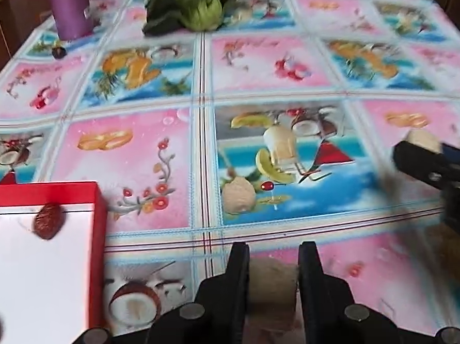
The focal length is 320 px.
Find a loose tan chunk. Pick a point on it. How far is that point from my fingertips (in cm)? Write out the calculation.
Where the fingertips would meet: pixel (270, 255), depth ~ 13.1 cm
Loose tan chunk: pixel (237, 194), depth ~ 20.8 cm
Forward = object depth - fingertip depth = 20.8 - 13.1 = 7.7 cm
Right of the fingertips ~ -2.2 cm
Down from the fingertips ~ -2.0 cm
Total distance = sqrt(forward**2 + right**2 + down**2) = sqrt(7.7**2 + (-2.2)**2 + (-2.0)**2) = 8.3 cm
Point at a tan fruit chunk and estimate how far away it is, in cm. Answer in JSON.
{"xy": [271, 289], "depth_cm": 10.5}
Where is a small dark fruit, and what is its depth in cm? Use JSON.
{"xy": [59, 51], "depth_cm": 34.1}
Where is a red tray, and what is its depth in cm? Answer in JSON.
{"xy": [99, 245], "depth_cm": 17.7}
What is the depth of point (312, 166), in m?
0.247
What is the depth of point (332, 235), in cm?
20.9
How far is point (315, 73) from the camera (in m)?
0.337
